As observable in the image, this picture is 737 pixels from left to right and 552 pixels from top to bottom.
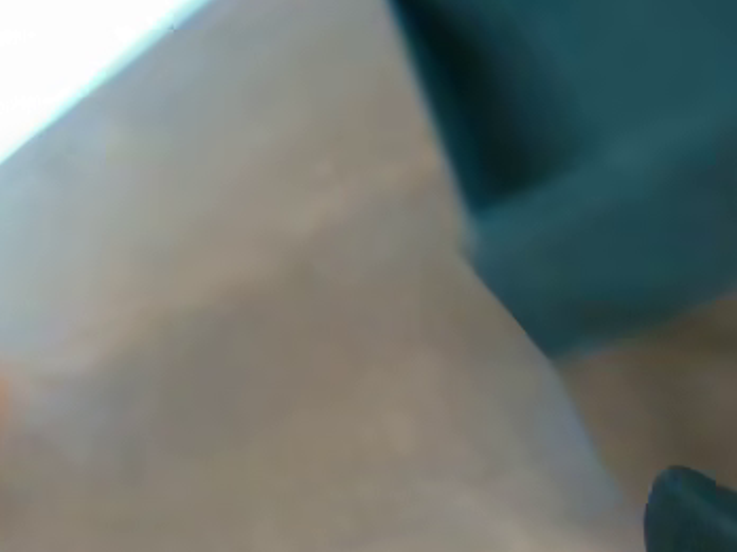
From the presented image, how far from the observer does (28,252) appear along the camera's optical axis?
1.700 ft

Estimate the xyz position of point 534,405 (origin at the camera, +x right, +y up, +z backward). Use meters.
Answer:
(0.056, -0.044, -0.240)

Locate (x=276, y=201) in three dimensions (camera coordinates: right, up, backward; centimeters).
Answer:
(-5.2, 4.1, -37.9)

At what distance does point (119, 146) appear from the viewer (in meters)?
0.529

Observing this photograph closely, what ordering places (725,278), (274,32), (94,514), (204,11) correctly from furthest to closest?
(204,11) → (274,32) → (94,514) → (725,278)

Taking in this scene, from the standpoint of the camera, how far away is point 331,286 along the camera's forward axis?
1.054 ft

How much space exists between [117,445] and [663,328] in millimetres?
259

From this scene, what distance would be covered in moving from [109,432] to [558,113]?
268 mm

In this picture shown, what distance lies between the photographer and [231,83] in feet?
1.580

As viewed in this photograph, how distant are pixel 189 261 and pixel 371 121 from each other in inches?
5.16

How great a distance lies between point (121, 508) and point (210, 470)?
5.5cm

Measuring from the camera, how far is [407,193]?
0.327 m

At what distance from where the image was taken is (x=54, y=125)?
0.640 metres

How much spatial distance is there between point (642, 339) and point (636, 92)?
0.359ft

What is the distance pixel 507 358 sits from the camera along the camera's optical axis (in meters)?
0.254

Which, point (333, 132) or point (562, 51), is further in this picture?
point (333, 132)

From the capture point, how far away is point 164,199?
17.64 inches

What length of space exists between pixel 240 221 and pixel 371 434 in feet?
0.557

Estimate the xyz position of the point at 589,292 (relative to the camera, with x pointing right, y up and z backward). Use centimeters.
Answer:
(6.5, -0.5, -21.2)

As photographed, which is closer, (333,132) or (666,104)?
(666,104)

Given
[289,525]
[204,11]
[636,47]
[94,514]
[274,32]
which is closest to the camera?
[289,525]

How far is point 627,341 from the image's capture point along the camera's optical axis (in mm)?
235

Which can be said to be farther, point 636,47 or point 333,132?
point 333,132
